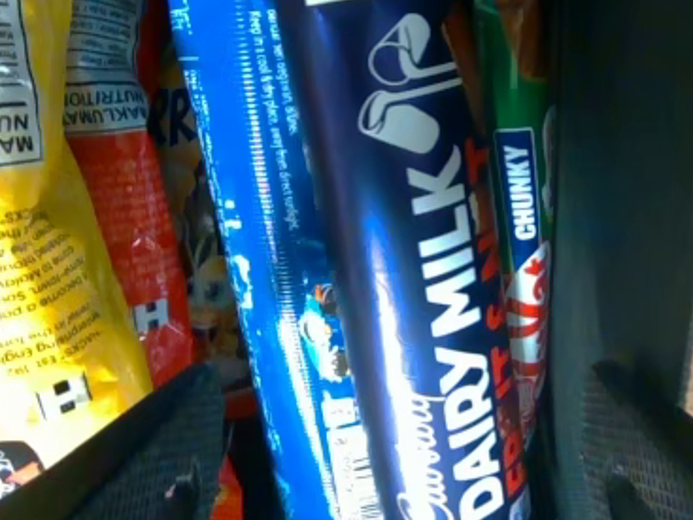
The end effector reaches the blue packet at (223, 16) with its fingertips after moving 2.6 centimeters to the left, 5.6 centimeters up and 2.3 centimeters forward.
